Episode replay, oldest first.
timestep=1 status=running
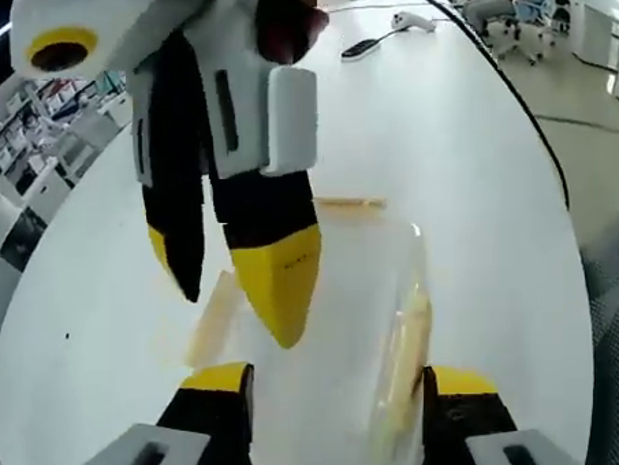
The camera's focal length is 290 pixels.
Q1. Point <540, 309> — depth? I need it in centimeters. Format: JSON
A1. {"answer_cm": 15.5}

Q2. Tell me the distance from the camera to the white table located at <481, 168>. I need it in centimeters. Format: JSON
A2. {"answer_cm": 25.0}

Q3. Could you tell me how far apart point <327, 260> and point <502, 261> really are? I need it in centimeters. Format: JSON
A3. {"answer_cm": 14.5}

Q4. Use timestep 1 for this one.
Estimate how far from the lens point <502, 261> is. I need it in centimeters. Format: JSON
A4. {"answer_cm": 18.8}

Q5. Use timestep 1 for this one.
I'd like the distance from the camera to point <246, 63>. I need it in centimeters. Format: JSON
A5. {"answer_cm": 6.7}

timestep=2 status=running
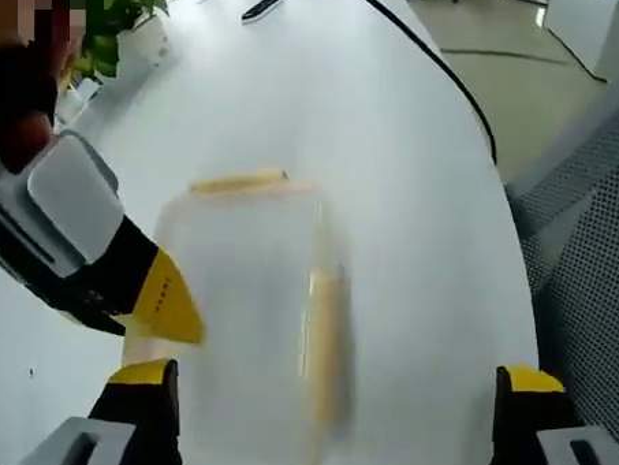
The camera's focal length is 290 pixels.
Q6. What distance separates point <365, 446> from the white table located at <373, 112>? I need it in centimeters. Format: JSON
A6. {"answer_cm": 27.6}

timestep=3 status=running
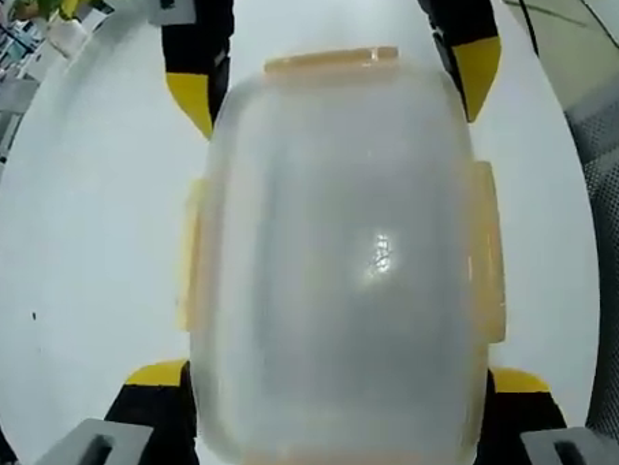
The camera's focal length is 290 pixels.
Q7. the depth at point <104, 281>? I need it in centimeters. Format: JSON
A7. {"answer_cm": 21.4}

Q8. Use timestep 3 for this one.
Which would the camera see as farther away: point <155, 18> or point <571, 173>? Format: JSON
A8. {"answer": "point <571, 173>"}

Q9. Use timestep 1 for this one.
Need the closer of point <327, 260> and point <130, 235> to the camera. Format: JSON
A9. {"answer": "point <327, 260>"}

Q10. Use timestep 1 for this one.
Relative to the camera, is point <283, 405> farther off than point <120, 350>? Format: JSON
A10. {"answer": false}

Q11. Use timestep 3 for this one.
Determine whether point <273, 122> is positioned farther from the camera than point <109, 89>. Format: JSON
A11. {"answer": false}

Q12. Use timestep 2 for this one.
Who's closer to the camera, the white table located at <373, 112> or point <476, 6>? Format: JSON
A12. {"answer": "white table located at <373, 112>"}

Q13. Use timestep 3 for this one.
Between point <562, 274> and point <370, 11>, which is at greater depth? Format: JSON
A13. {"answer": "point <370, 11>"}

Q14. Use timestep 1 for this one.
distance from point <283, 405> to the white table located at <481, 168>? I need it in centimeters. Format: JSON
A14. {"answer_cm": 27.8}

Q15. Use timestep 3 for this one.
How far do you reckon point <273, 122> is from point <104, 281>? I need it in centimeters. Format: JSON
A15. {"answer_cm": 20.8}

